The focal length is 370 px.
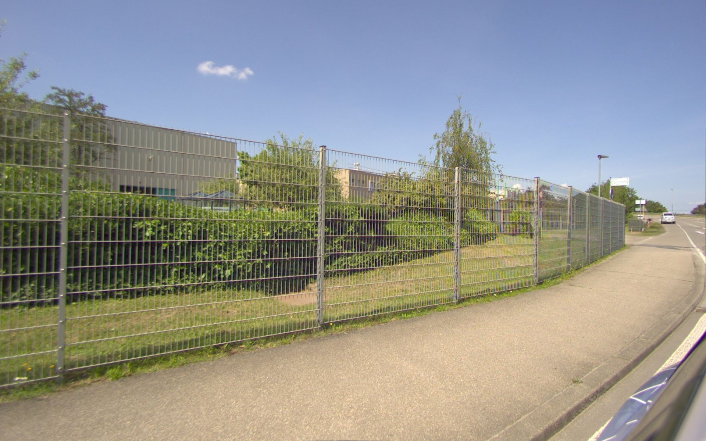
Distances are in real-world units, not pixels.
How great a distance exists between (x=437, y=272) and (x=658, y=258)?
996 centimetres

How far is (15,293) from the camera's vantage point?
4.29 meters

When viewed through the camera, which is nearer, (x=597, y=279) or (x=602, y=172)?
(x=597, y=279)

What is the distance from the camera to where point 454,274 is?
25.7 ft

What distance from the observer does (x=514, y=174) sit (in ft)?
21.9

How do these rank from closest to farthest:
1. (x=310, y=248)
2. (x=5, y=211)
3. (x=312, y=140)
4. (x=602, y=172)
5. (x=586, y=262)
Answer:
(x=5, y=211)
(x=310, y=248)
(x=586, y=262)
(x=312, y=140)
(x=602, y=172)

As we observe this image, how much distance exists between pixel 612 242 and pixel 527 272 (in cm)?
818

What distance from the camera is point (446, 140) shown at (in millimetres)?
21731

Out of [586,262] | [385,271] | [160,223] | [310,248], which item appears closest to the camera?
[160,223]

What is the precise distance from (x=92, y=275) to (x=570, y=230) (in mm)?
9794

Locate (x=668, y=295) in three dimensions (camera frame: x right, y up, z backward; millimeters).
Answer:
(5876, -1400, -6692)

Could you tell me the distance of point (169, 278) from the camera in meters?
5.32

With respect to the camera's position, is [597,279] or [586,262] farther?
[586,262]

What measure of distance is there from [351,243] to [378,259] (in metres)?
0.73

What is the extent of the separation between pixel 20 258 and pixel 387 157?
470cm

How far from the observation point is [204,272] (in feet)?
18.3

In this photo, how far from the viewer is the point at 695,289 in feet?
24.1

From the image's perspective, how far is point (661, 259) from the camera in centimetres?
1216

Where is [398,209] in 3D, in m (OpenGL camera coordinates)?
(1.73, 0.22, -12.69)

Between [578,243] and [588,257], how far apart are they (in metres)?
1.81

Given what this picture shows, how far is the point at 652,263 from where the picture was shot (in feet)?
36.5

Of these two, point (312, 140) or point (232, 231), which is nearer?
point (232, 231)

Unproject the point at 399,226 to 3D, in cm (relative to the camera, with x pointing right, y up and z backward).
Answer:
(133, -26, -954)
